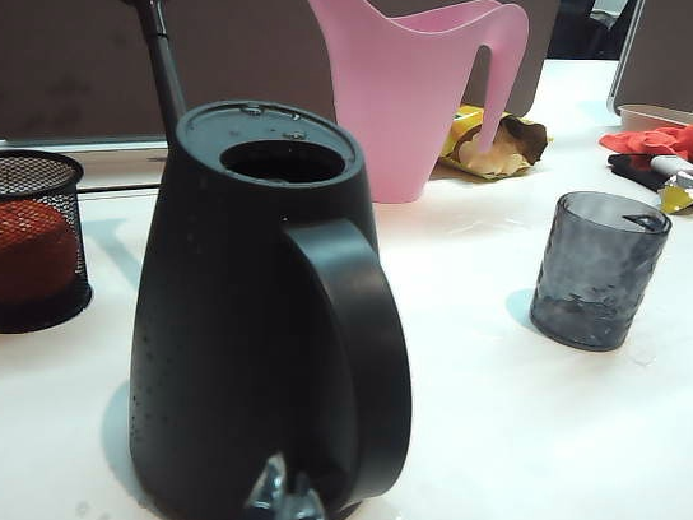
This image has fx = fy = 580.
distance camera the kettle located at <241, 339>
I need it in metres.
0.22 metres
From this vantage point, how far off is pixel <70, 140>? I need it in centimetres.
69 centimetres
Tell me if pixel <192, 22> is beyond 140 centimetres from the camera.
No
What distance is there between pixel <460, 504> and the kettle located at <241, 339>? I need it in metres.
0.15 metres
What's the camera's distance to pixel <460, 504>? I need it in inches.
12 inches
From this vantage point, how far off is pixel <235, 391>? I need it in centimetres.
23 centimetres
